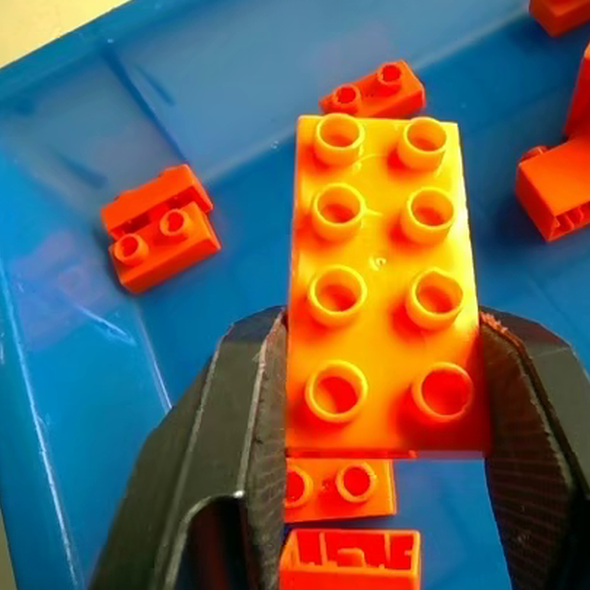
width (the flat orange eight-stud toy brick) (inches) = 1.2
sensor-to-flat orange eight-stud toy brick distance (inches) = 3.7
